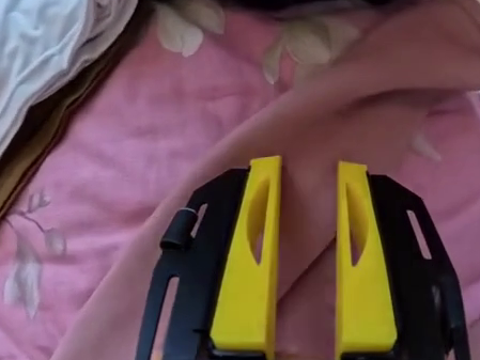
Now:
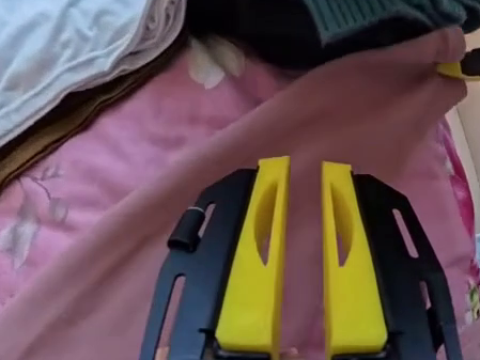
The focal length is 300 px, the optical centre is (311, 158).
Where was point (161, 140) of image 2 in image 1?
[148, 132]
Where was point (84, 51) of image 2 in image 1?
[36, 55]
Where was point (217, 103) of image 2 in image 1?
[203, 71]
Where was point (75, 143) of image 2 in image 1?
[53, 161]
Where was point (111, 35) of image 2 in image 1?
[61, 27]
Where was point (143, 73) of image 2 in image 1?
[108, 58]
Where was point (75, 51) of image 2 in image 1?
[25, 58]
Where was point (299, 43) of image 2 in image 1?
out of view
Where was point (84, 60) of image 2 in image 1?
[38, 64]
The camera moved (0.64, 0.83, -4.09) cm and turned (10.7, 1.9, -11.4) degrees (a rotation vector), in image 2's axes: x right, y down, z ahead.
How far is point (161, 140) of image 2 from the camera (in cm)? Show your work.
Same point in image 1: (148, 132)
Lens distortion: too large to triangulate
Depth by eye ~ 22.0 cm
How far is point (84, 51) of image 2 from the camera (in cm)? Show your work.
Same point in image 1: (36, 55)
Lens distortion: too large to triangulate
Depth by eye ~ 19.6 cm
